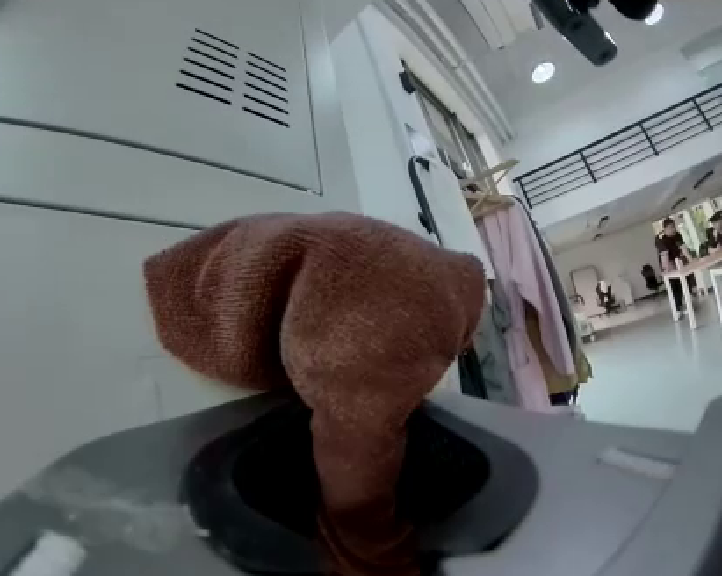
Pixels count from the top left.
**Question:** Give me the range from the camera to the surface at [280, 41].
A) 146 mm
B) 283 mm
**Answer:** A) 146 mm

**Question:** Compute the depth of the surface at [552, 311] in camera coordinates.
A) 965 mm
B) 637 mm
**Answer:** B) 637 mm

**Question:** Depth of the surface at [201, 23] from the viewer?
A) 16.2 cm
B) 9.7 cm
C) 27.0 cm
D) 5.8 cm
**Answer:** B) 9.7 cm

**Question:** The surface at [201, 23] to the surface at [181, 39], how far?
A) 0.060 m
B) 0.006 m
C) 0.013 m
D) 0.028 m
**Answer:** D) 0.028 m

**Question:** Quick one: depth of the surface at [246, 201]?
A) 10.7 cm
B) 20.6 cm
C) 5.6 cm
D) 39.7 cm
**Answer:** A) 10.7 cm

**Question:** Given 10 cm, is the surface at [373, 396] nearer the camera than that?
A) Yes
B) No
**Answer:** A) Yes

